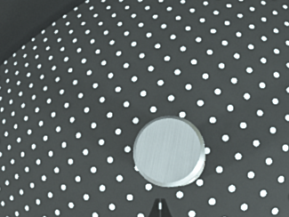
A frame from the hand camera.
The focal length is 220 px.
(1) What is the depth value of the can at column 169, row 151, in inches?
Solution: Around 8.6 in.
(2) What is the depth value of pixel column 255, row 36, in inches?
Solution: Around 13.8 in.
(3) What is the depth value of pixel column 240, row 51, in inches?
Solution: Around 13.7 in.
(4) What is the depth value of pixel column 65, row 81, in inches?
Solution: Around 16.7 in.
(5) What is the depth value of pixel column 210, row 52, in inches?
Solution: Around 14.3 in.
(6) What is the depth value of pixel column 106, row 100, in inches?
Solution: Around 15.1 in.
